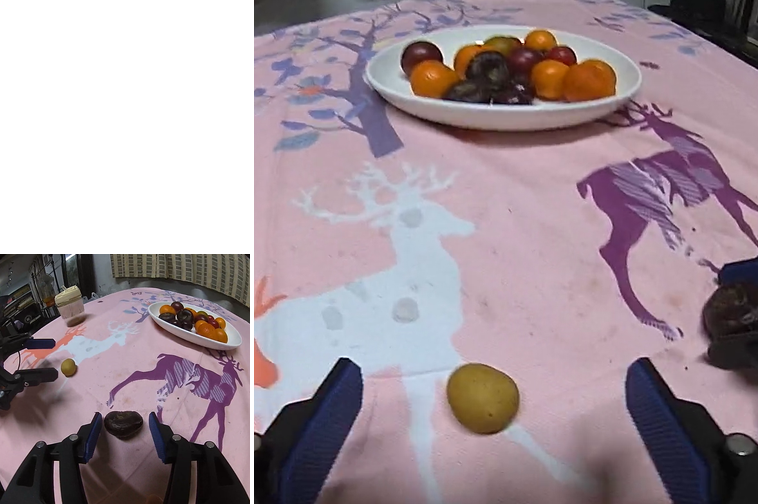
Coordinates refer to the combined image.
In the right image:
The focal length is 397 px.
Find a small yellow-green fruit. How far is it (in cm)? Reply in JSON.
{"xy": [484, 398], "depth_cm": 13.4}
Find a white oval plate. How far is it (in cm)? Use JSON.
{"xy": [601, 111], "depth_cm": 27.7}
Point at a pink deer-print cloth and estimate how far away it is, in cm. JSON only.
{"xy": [434, 237], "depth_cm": 21.6}
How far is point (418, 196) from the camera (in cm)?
23.9
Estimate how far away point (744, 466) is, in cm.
6.0
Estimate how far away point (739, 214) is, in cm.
23.6
